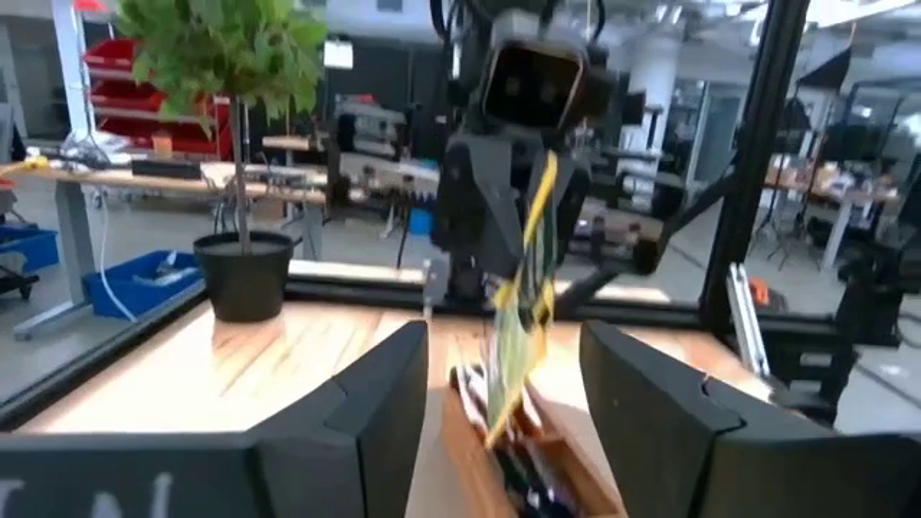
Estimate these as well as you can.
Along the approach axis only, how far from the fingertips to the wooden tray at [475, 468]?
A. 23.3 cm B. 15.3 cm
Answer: B
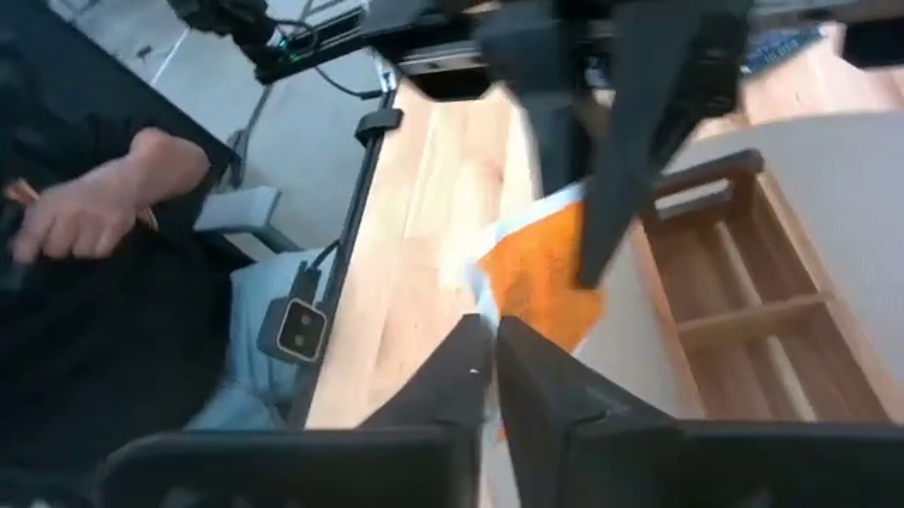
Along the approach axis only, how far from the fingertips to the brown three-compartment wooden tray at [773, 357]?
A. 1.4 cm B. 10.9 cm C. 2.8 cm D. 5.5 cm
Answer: B
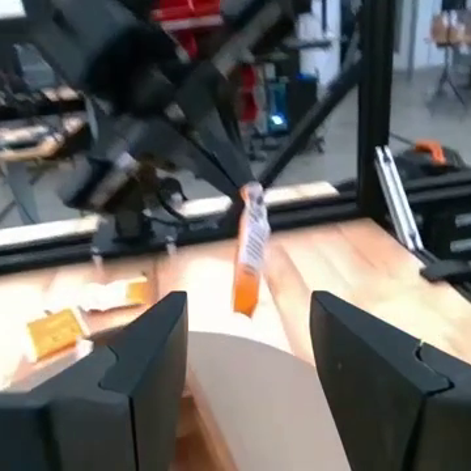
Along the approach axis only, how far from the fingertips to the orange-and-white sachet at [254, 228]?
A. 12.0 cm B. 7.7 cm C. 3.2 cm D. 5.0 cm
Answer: A
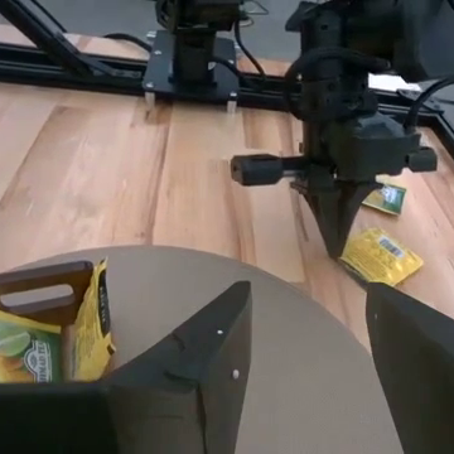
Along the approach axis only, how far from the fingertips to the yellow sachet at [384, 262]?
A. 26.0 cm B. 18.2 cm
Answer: A
